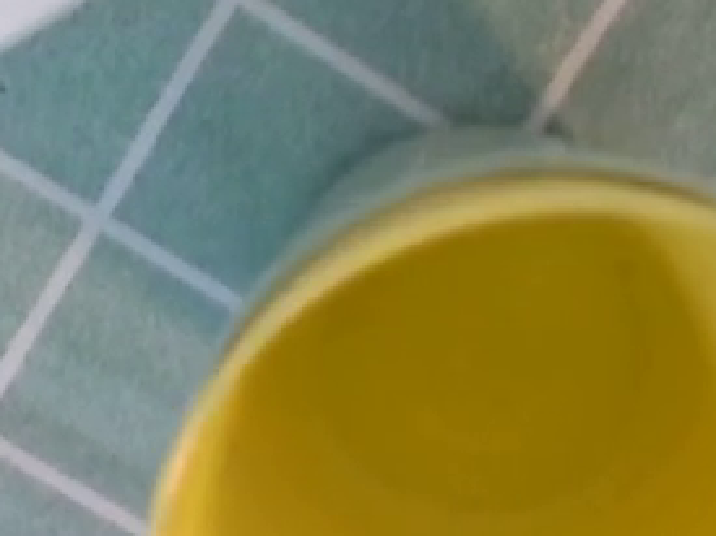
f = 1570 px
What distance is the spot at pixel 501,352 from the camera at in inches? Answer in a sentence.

That's 9.1 inches.

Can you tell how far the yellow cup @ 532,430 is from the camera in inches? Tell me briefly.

9.2 inches, roughly.

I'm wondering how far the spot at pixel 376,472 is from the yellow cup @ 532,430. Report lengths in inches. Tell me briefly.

About 0.9 inches apart.

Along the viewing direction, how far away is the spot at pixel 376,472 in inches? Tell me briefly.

9.2 inches, roughly.

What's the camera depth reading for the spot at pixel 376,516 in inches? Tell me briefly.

Depth: 9.0 inches.

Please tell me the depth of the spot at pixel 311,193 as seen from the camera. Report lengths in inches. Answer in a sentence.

I'd estimate 9.1 inches.

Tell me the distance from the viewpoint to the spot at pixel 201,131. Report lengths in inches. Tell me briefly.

Estimated at 9.0 inches.

